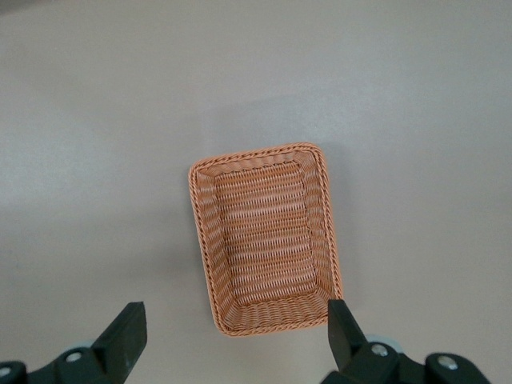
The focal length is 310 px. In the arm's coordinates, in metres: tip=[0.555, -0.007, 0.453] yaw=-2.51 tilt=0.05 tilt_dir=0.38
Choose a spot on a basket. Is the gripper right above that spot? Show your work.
Basket: at (262, 202)
Where the gripper would land: (262, 200)
Offset right in the picture ≈ 0.000 m
Offset up in the picture ≈ -0.003 m
Picture right, in the arm's axes = (cos(yaw), sin(yaw)) = (cos(-2.51), sin(-2.51)) = (-0.807, -0.590)
Picture up, in the arm's axes = (-sin(yaw), cos(yaw)) = (0.590, -0.807)
Move = offset right × picture right + offset up × picture up = 0.000 × (-0.807, -0.590) + (-0.003) × (0.590, -0.807) = (-0.002, 0.002) m
New position = tip + move = (0.555, -0.007) + (-0.002, 0.002) = (0.553, -0.005) m
Length of the move = √((-0.002)² + 0.002²) = 0.003 m
Lined up (within 0.02 m)? 0.003 < 0.02, so yes
